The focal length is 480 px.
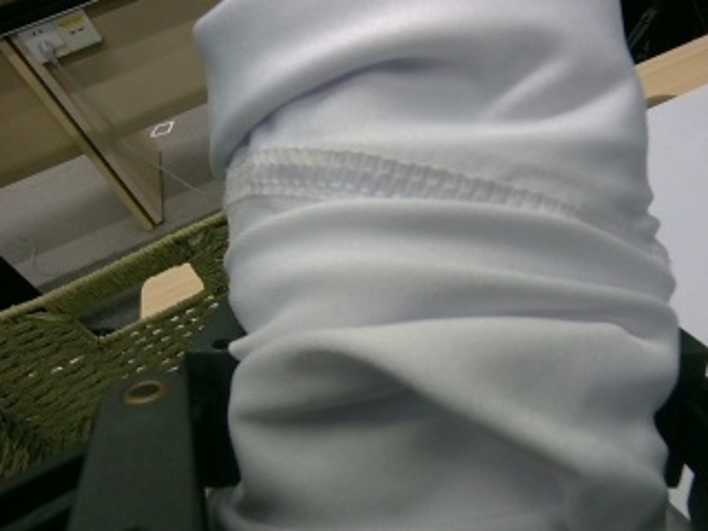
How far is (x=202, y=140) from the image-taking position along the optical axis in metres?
2.288

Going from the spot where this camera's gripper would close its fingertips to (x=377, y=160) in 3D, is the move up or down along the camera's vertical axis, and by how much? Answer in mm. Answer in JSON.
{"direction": "up", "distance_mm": 22}

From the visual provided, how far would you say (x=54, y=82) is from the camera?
4.875 feet

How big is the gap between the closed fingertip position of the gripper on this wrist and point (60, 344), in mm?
287

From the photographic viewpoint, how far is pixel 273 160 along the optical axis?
70 mm

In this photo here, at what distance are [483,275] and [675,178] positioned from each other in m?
0.419

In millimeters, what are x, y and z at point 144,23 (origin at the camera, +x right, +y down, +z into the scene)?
(-640, -745, 1509)

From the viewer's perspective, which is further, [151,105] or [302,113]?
[151,105]

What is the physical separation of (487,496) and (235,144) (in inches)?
2.49

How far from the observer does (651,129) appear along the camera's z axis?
434mm

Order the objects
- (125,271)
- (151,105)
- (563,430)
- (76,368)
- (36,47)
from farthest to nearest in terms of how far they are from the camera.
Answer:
(151,105) → (36,47) → (76,368) → (125,271) → (563,430)

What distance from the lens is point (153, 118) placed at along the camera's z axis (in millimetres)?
1693

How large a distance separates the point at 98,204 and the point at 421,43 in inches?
93.48

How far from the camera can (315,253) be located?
65mm

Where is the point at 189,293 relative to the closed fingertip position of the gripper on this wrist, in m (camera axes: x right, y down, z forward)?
(-0.171, 0.018, 0.349)

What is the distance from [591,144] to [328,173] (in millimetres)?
36

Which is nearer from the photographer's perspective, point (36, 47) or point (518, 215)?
point (518, 215)

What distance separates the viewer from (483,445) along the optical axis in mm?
62

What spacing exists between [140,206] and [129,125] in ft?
0.984

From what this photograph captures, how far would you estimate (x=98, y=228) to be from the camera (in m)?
2.014

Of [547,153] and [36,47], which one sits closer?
[547,153]

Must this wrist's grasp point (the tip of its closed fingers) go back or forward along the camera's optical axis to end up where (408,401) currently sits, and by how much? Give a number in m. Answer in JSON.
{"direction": "back", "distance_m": 0.050}

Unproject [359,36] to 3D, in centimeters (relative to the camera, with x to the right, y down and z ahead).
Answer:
(0.1, -3.1, 6.4)

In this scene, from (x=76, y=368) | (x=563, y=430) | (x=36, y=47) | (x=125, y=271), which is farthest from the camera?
(x=36, y=47)

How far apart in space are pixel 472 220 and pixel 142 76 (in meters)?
1.795

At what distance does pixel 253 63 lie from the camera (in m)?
0.072

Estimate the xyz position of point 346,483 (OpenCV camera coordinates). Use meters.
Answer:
(-0.001, 0.029, 0.064)
